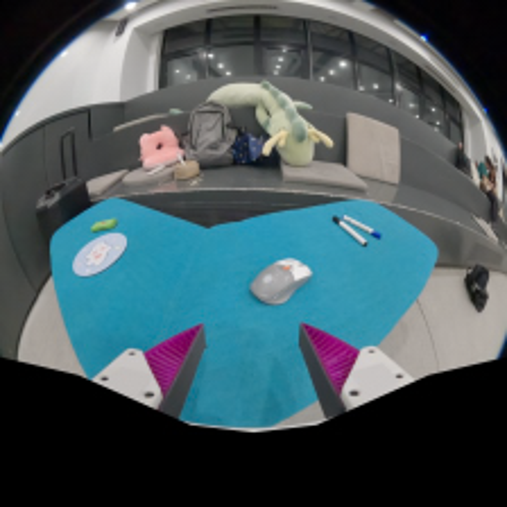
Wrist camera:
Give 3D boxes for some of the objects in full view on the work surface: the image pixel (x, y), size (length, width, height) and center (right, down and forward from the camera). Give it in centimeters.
- gray computer mouse: [281, 279]; [11.4, 5.8, 3.6]; [5.5, 5.1, 35.9] cm

